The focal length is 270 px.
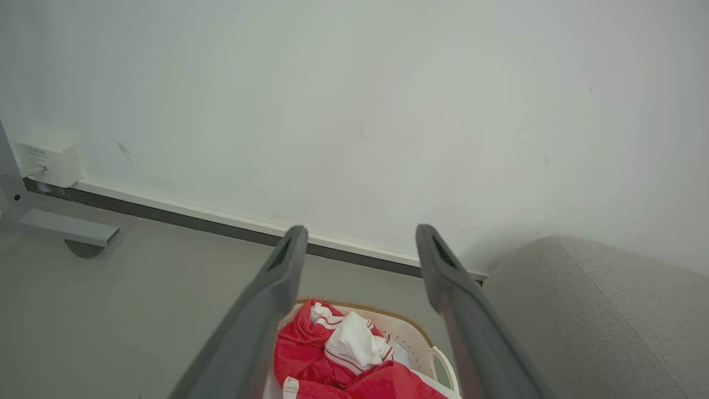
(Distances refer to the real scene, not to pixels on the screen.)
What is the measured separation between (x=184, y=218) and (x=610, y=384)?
899 mm

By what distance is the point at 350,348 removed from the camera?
39.9 cm

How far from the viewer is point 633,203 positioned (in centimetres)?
69.7

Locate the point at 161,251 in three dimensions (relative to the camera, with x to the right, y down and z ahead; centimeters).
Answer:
(-44.5, 9.4, 61.1)

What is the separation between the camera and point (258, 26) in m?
0.46

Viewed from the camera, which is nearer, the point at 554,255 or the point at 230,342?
the point at 230,342

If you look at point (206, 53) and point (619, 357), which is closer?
point (619, 357)

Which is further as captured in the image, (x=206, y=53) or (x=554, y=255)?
(x=554, y=255)

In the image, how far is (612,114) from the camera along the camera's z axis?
0.56m

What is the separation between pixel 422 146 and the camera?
0.59m

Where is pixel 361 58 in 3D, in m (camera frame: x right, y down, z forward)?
(0.013, -0.278, 0.489)

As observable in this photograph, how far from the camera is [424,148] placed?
59.5 centimetres

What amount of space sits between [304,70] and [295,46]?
0.134ft

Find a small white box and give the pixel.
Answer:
(47, 158)

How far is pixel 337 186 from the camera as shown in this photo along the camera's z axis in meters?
0.64

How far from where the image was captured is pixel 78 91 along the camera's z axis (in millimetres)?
498

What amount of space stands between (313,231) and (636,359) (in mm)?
653

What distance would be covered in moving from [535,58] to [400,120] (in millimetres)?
272
